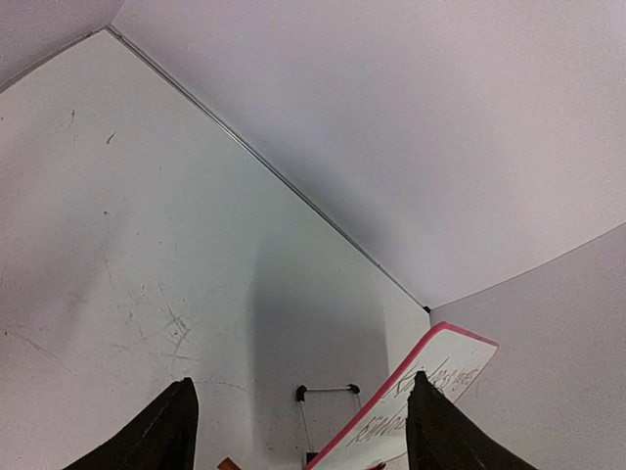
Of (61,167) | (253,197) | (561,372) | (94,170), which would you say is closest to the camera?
(61,167)

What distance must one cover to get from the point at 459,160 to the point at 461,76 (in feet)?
0.60

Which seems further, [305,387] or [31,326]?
[305,387]

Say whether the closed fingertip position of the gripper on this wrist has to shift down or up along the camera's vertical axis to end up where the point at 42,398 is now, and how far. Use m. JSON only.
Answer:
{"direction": "down", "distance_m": 0.095}

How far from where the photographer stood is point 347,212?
0.76m

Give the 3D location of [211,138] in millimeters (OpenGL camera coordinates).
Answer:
(-160, 155, -544)

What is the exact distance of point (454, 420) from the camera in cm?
6.6

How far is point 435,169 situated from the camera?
652mm

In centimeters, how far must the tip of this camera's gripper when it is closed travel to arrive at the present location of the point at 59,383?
26.9

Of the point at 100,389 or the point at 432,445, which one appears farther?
the point at 100,389

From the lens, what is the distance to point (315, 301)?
1.879ft

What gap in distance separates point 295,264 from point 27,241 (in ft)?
1.37

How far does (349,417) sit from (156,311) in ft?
1.21

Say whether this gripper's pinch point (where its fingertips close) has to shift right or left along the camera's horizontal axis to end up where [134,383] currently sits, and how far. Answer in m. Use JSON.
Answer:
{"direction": "left", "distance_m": 0.171}

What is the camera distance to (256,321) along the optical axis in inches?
17.72

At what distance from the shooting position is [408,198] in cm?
71.3

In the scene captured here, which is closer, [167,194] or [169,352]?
[169,352]

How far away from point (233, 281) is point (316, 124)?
1.098 ft

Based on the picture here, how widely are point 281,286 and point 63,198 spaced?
34.3 cm

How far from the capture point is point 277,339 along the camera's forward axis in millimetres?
463

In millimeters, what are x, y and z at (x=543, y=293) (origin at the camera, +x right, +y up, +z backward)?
(693, -186, -785)

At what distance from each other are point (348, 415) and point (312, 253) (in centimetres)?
30.6

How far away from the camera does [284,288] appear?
52.5 cm

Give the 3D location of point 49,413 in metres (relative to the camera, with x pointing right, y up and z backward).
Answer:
(-0.223, -0.161, -0.200)

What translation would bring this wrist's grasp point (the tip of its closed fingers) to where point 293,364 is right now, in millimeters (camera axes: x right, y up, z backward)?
(-16, -148, -370)

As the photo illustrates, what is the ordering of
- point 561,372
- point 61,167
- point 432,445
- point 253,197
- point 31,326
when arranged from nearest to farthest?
1. point 432,445
2. point 31,326
3. point 61,167
4. point 253,197
5. point 561,372

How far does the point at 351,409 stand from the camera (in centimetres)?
51.3
